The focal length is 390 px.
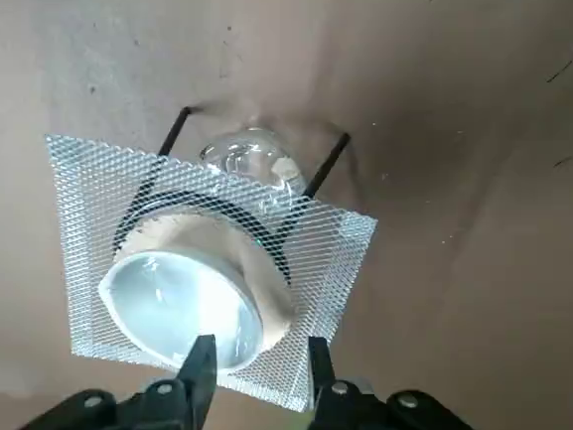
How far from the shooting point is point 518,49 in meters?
0.215

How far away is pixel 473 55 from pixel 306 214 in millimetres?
156

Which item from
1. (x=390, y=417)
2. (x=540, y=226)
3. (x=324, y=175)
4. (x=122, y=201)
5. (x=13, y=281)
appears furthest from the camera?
(x=13, y=281)

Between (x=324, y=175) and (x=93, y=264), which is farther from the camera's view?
(x=324, y=175)

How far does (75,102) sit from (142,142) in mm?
53

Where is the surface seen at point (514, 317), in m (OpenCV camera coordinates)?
(0.185, 0.083, 0.309)

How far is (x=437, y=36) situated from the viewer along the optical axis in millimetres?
218

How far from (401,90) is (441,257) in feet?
0.427

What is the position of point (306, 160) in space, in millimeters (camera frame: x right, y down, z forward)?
(14, -38, 266)

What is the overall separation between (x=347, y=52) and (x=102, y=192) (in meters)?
0.160

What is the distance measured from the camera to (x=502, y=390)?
353 mm

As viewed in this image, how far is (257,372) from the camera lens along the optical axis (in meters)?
0.190

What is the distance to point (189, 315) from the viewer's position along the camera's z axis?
6.26 inches

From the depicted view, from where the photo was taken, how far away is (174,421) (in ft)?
0.298

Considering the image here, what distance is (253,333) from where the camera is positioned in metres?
0.151

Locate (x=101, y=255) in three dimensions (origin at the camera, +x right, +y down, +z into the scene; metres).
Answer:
(-0.081, 0.018, 0.168)

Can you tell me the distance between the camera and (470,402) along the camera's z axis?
14.47 inches

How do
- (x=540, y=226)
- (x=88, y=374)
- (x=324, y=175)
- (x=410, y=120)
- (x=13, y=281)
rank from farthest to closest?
(x=88, y=374) → (x=13, y=281) → (x=540, y=226) → (x=410, y=120) → (x=324, y=175)

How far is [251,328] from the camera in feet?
0.495

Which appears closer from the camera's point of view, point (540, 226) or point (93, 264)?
point (93, 264)

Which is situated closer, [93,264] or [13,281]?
[93,264]

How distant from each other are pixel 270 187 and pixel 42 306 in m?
0.363

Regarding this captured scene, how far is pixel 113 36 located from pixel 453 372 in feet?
1.264
